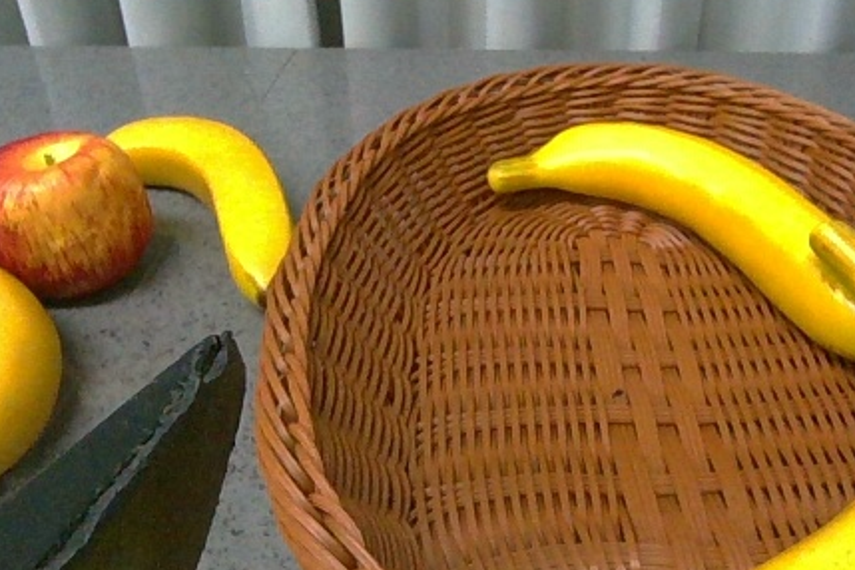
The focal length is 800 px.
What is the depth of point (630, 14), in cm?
63.9
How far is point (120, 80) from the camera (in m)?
0.57
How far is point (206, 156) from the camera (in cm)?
40.0
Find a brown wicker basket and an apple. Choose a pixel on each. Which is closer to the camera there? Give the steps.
Brown wicker basket: at (543, 421), depth ~ 28.0 cm
Apple: at (56, 200), depth ~ 33.0 cm
Comparison: 28.0 < 33.0
Answer: brown wicker basket
